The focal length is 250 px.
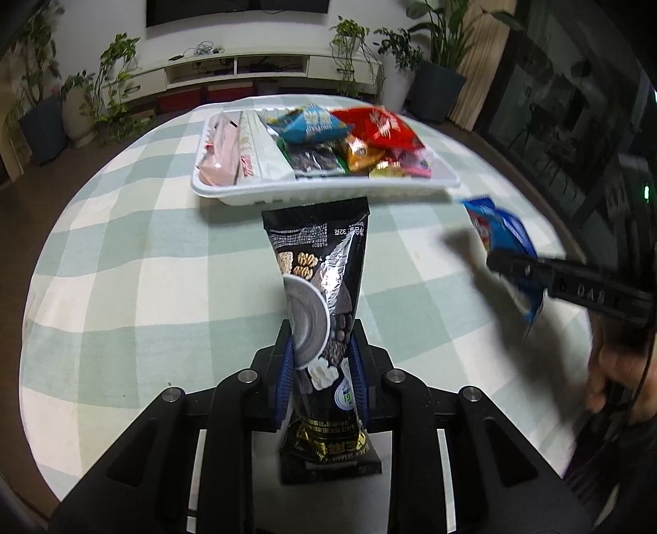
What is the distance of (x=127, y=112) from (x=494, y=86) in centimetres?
308.9

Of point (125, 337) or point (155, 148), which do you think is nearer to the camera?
point (125, 337)

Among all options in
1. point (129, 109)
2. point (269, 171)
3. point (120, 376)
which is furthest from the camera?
point (129, 109)

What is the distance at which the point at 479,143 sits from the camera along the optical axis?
1.833 m

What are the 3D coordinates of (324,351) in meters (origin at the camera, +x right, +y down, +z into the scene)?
(0.001, 0.035, 0.098)

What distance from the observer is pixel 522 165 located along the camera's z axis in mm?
1677

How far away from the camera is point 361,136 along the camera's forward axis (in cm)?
25.0

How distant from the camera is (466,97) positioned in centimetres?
166.5

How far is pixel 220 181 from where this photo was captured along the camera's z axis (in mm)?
191

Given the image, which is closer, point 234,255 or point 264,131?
point 234,255

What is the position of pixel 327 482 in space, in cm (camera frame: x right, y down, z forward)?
(0.3, 9.9, 8.4)

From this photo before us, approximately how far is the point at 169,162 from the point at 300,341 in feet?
0.862

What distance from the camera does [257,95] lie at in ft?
5.053

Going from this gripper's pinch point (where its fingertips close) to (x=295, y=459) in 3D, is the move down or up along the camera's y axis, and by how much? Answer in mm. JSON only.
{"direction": "down", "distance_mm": 51}

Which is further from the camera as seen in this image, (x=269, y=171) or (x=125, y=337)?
(x=269, y=171)

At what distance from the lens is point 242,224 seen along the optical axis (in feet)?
0.650

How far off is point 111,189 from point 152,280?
0.155 meters

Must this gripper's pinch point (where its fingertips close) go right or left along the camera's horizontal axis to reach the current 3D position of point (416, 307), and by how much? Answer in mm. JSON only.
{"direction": "right", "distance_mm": 71}

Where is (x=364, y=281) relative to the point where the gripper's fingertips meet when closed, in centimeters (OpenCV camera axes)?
(3.2, -2.2, 5.2)

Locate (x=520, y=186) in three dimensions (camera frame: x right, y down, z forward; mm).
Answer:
(1584, -618, 1492)

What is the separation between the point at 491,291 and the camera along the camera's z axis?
0.641ft

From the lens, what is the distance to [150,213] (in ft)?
0.620

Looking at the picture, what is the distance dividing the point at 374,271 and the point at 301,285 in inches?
3.96

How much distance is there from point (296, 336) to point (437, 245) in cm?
17.1

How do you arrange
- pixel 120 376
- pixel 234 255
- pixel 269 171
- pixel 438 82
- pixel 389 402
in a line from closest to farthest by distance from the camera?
pixel 389 402
pixel 120 376
pixel 234 255
pixel 269 171
pixel 438 82

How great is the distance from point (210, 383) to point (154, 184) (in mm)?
206

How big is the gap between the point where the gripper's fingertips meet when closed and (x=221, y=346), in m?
0.062
